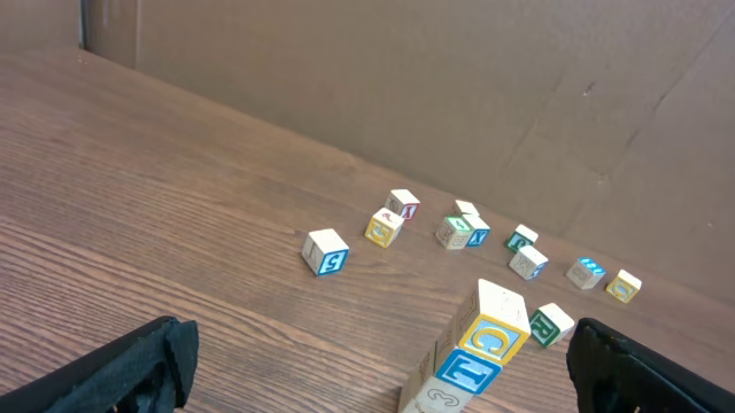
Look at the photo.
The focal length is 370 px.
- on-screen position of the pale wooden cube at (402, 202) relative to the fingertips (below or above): Above.
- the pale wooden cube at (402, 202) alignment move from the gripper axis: 1.7 inches right, then 5.2 inches down.
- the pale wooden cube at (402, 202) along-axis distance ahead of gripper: 14.2 inches.
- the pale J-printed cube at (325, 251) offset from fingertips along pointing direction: 8.5 inches.
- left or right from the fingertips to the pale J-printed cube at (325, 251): Left.
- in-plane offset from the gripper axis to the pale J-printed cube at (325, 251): 1.5 inches left, then 4.4 inches down.
